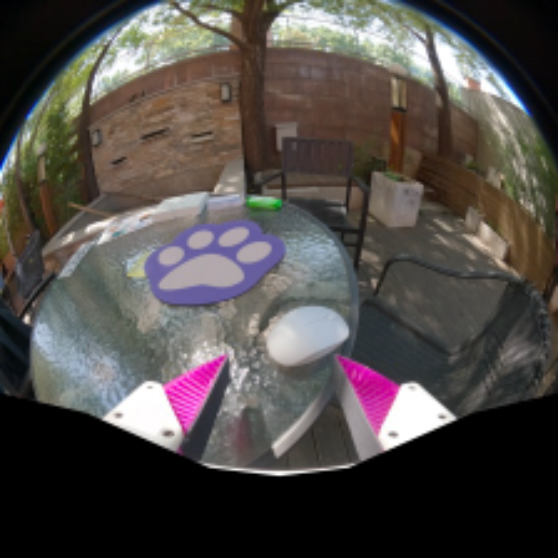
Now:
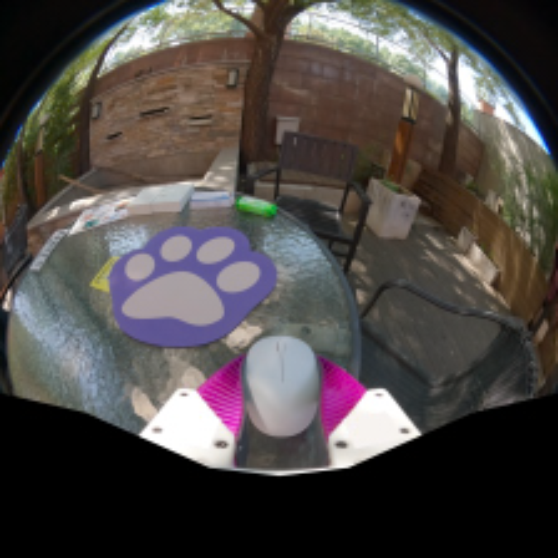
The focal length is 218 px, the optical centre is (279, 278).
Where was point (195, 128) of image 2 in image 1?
[198, 145]
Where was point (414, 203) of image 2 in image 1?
[417, 189]
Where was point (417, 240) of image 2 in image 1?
[426, 226]
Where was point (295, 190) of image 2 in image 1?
[302, 193]
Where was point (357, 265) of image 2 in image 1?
[369, 255]
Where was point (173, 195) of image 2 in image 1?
[191, 202]
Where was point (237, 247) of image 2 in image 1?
[251, 233]
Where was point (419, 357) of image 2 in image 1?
[439, 336]
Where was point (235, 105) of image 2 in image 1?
[233, 119]
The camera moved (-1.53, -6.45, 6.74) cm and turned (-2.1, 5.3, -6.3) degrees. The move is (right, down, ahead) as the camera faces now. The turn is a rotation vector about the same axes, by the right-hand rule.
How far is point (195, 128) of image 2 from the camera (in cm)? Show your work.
Match in image 1: (198, 145)
Lens distortion: too large to triangulate
Depth ~ 230.6 cm
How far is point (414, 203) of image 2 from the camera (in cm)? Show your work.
Match in image 1: (417, 189)
Lens distortion: too large to triangulate
Depth ~ 181.9 cm
